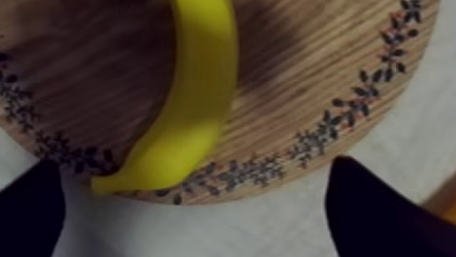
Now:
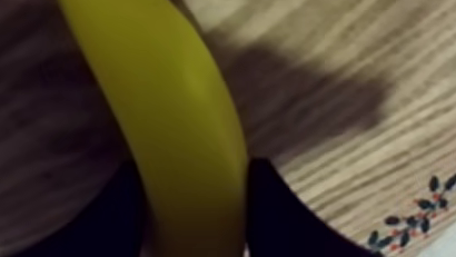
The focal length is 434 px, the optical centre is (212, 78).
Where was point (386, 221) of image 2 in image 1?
[333, 103]
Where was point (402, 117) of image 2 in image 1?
[330, 28]
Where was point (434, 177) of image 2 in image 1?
[362, 70]
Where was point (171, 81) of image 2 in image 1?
out of view
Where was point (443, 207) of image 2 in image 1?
[375, 95]
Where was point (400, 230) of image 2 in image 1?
[346, 112]
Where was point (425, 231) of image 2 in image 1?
[366, 115]
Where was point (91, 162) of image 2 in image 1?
[141, 55]
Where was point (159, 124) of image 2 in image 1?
[181, 4]
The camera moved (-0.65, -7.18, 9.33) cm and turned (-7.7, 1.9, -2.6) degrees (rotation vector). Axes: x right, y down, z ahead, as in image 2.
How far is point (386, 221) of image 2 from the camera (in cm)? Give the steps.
Same point in image 1: (333, 103)
Lens distortion: too large to triangulate
Estimated depth ≈ 15.5 cm
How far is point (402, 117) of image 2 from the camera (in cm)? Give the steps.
Same point in image 1: (330, 28)
Lens distortion: too large to triangulate
Estimated depth ≈ 14.2 cm
